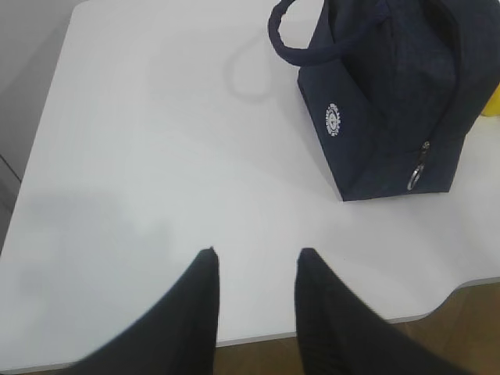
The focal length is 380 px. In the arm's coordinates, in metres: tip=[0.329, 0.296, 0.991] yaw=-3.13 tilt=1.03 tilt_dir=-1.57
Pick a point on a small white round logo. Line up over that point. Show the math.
Small white round logo: pixel (333, 120)
Spot straight below the gripper: below the picture
Error right in the picture: about 0.091 m
Error up in the picture: about 0.259 m
Picture right, in the arm's axes = (cos(yaw), sin(yaw)) = (cos(-3.13), sin(-3.13)) = (-1.000, -0.012)
Picture up, in the arm's axes = (-sin(yaw), cos(yaw)) = (0.012, -1.000)
Move = error right * picture right + error up * picture up = 0.091 * (-1.000, -0.012) + 0.259 * (0.012, -1.000) = (-0.088, -0.260) m
Target = tip + move = (0.329, 0.296) + (-0.088, -0.260) = (0.241, 0.036) m
Length of the move = sqrt((-0.088)^2 + (-0.260)^2) = 0.274 m
Lined up before moving (within 0.02 m)? 0.274 >= 0.02, so no
